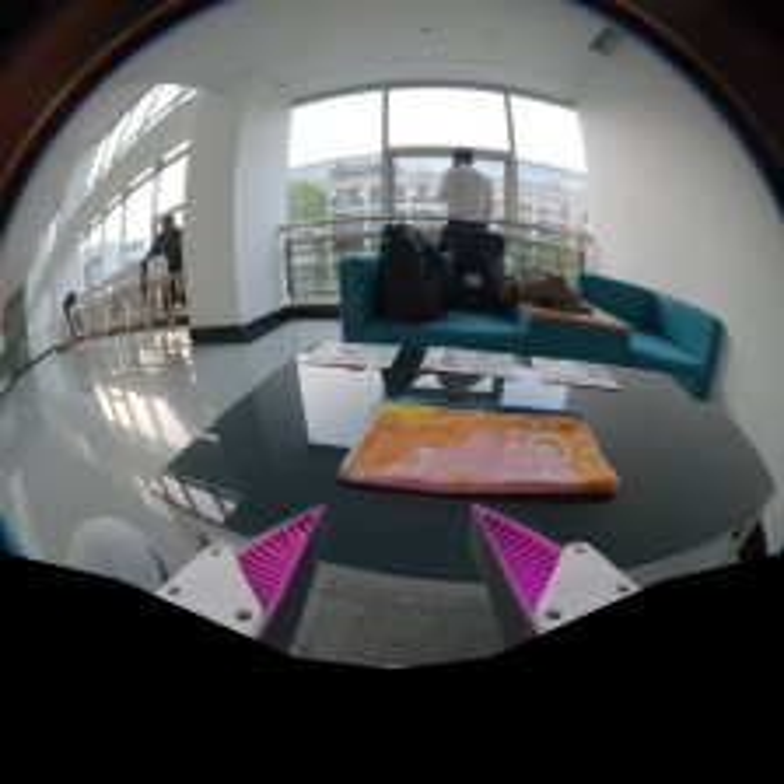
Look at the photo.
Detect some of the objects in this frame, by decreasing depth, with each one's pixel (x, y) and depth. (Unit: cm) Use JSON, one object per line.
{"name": "black backpack", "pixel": [477, 260], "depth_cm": 133.5}
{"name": "black backpack", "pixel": [411, 285], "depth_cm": 106.1}
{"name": "teal sofa", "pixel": [358, 274], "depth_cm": 104.2}
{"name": "brown bag", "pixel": [537, 285], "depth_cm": 103.9}
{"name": "wooden side table", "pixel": [596, 316], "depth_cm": 99.5}
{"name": "orange pink folded towel", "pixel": [428, 449], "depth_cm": 38.5}

